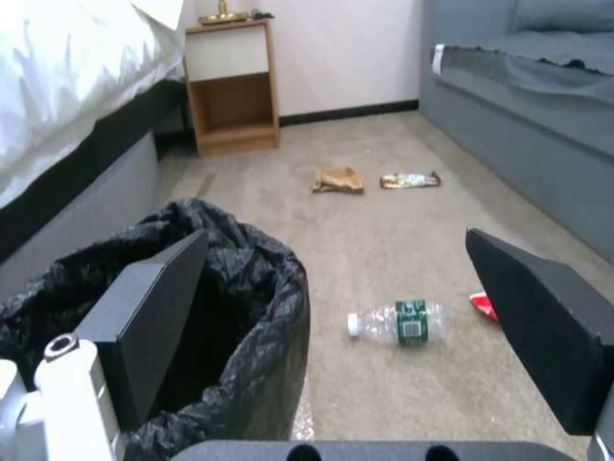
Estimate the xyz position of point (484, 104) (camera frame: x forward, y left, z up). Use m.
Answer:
(1.112, -0.627, 0.345)

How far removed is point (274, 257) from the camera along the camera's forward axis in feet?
1.038

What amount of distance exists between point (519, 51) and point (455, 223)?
1.556 ft

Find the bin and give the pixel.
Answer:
(261, 321)

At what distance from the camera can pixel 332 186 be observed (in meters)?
1.129

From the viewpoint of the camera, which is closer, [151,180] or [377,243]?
[377,243]

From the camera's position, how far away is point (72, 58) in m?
0.684

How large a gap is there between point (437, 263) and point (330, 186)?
467mm

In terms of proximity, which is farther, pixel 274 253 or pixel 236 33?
pixel 236 33

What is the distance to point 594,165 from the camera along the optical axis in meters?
0.704

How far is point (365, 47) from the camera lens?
5.707 ft

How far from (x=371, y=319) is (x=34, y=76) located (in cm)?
72.1

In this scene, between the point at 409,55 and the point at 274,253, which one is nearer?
the point at 274,253

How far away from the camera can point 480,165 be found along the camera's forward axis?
3.909 ft

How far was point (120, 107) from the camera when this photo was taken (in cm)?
98.1

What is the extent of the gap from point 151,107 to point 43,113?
672mm

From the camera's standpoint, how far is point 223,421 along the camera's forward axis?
19.3cm

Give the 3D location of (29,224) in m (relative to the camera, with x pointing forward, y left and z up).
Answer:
(0.616, 0.555, 0.013)
